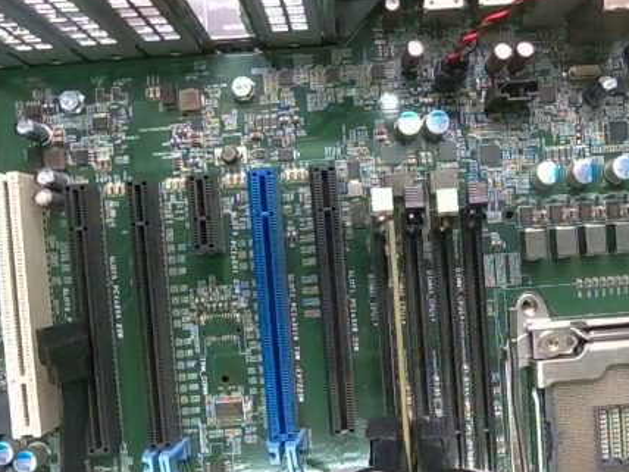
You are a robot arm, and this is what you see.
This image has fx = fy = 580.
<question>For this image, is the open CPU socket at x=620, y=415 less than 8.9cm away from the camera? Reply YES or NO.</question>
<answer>NO</answer>
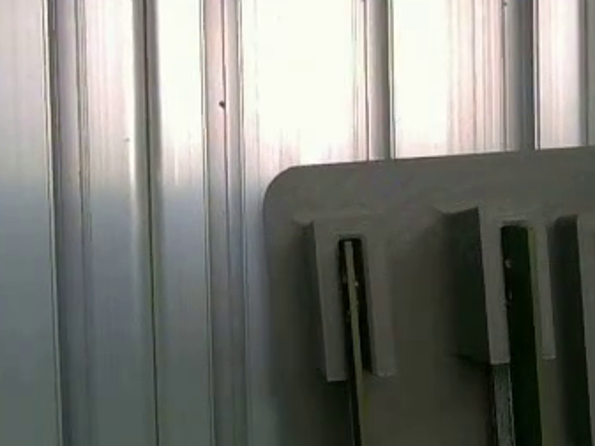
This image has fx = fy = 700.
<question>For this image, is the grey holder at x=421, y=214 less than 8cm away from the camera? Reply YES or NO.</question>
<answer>NO</answer>
